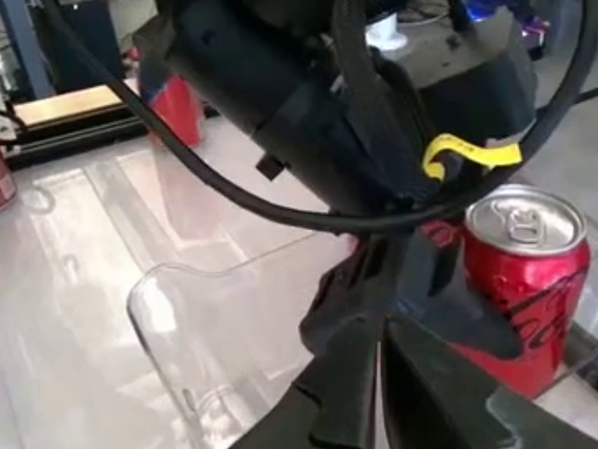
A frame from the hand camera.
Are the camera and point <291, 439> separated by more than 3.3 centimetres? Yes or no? Yes
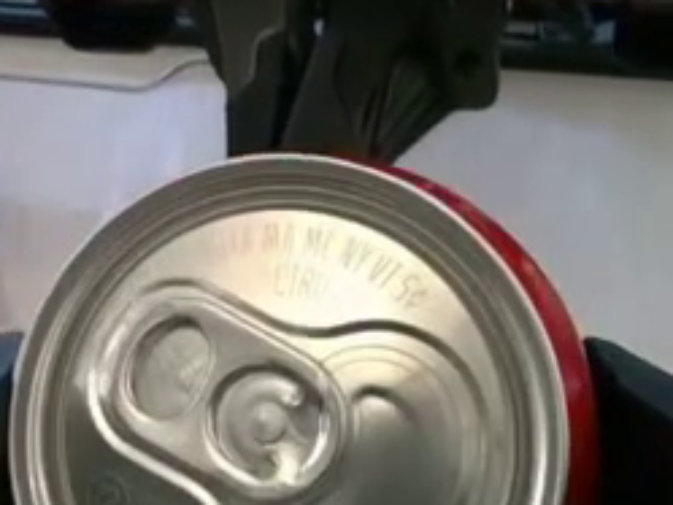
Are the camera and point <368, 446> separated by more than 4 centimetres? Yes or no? Yes
